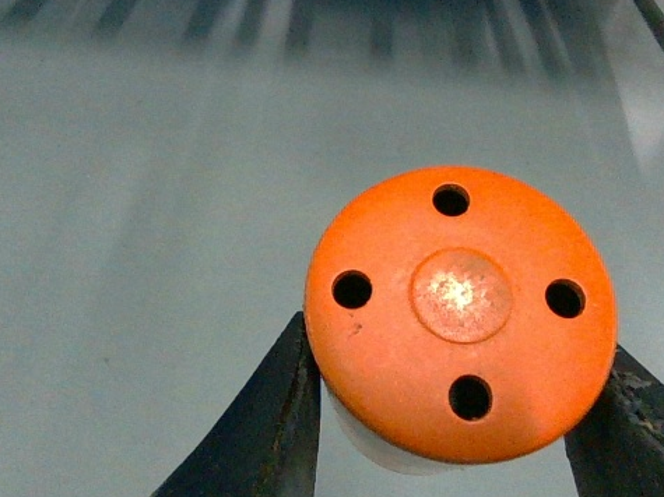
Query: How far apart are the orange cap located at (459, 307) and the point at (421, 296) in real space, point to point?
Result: 0.5 cm
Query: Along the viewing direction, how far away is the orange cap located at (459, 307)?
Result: 7.4 cm
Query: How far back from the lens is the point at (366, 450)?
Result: 8.3 cm
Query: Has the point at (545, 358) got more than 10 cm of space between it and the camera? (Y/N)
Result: N
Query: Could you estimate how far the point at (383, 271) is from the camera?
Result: 7.7 cm
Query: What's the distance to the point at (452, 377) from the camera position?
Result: 7.1 cm
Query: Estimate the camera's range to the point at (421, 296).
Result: 7.4 cm
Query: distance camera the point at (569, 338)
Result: 7.3 cm
